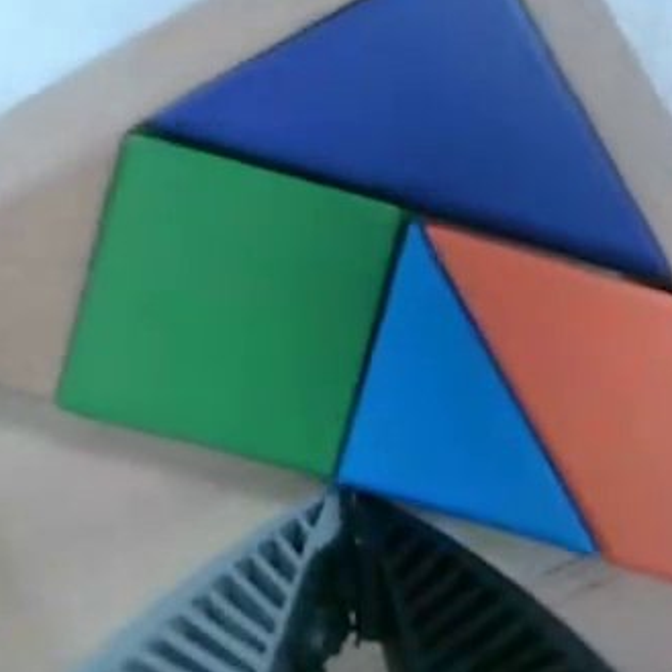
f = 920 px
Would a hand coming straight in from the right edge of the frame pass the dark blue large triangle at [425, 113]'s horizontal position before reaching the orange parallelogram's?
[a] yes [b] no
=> b
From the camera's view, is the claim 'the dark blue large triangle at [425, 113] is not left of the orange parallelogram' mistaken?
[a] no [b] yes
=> b
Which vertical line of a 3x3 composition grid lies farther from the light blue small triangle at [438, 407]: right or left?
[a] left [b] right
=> a
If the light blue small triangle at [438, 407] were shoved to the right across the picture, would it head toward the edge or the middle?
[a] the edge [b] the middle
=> a
